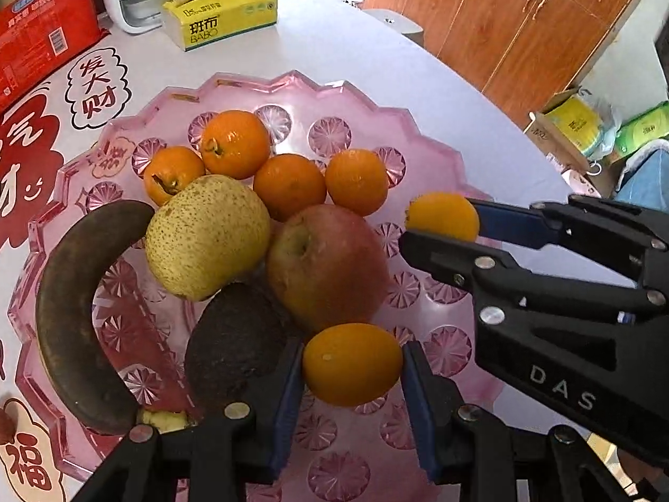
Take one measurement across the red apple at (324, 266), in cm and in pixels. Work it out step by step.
Actual size ≈ 6.3 cm
Endpoints: (267, 278), (385, 254)
Size in the image = sqrt((385 - 267)^2 + (278 - 254)^2) = 120 px
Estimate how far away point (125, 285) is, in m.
0.165
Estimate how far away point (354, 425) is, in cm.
15.3
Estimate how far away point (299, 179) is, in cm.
17.9
